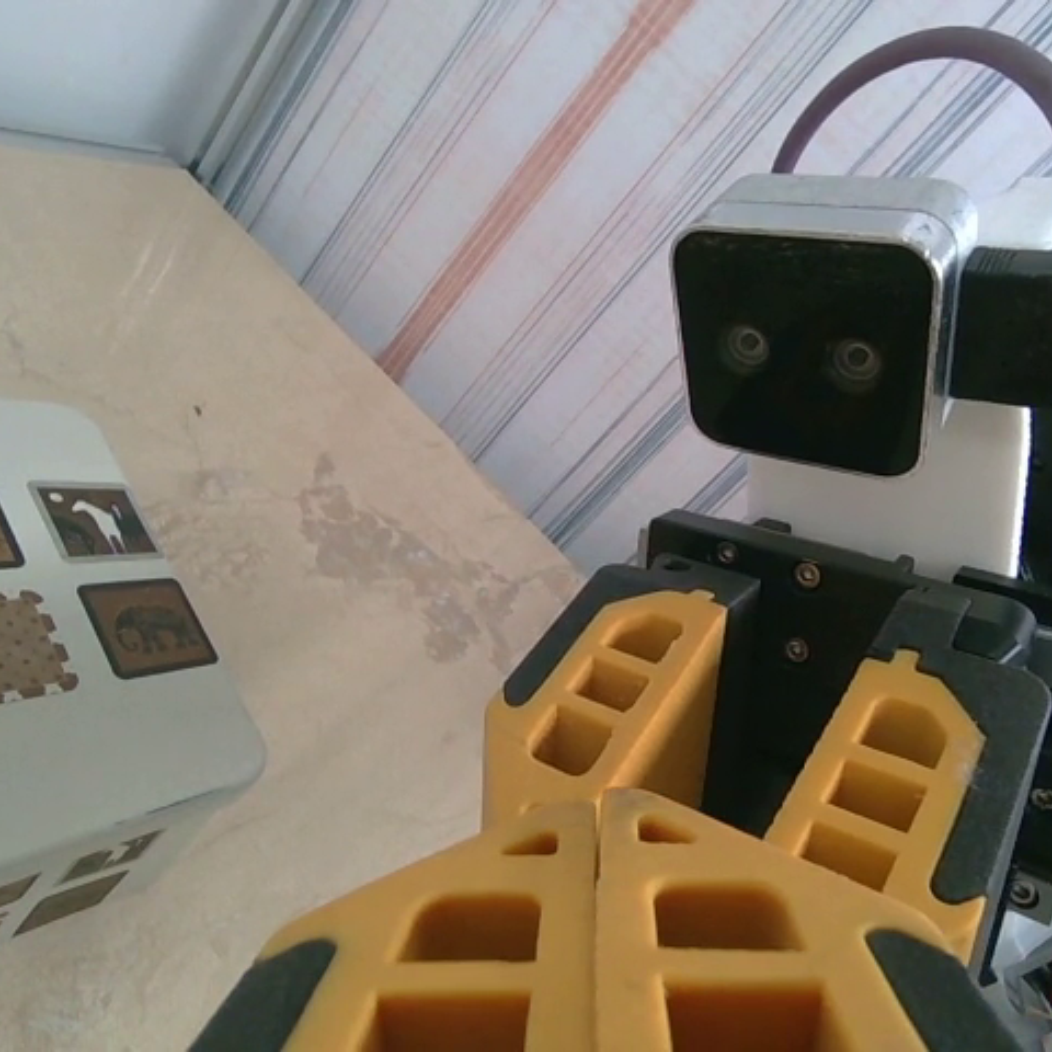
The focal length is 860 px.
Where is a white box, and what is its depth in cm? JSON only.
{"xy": [75, 728], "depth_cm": 25.9}
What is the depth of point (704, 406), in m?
0.14
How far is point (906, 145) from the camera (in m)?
0.62
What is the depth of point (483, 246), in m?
0.74
